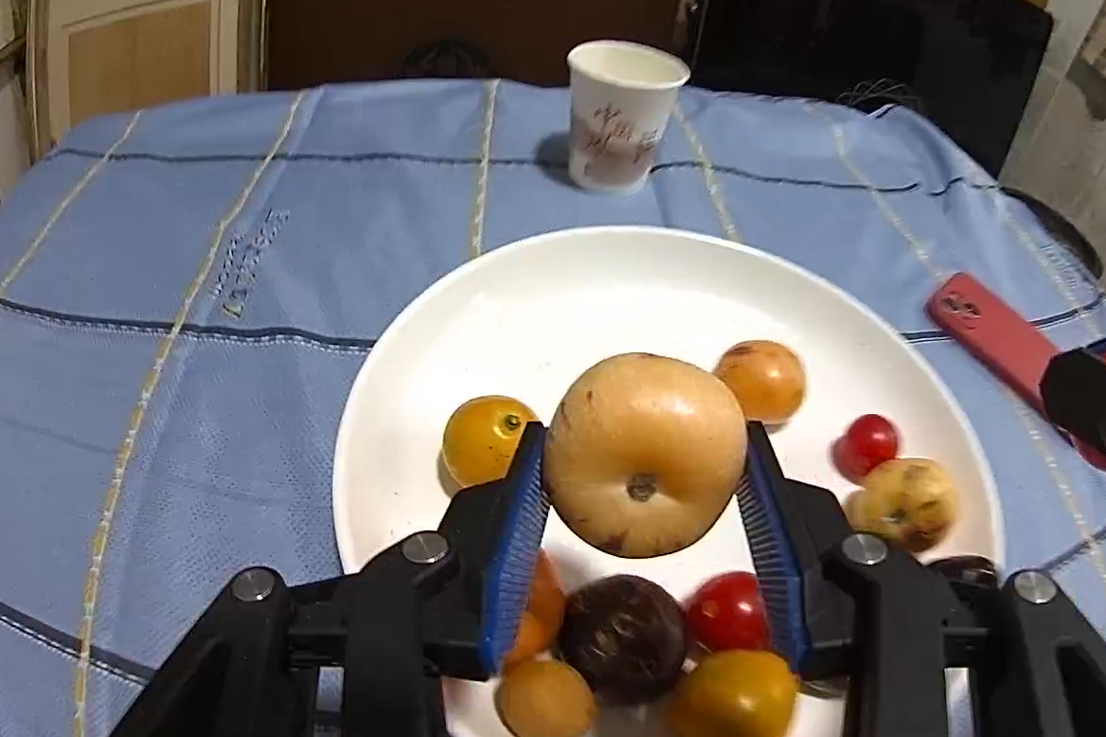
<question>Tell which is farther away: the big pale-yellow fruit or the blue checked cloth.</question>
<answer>The blue checked cloth.</answer>
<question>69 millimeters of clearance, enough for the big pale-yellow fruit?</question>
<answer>Yes.</answer>
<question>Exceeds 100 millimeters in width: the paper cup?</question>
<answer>No.</answer>
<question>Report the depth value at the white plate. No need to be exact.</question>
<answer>About 214 millimeters.</answer>
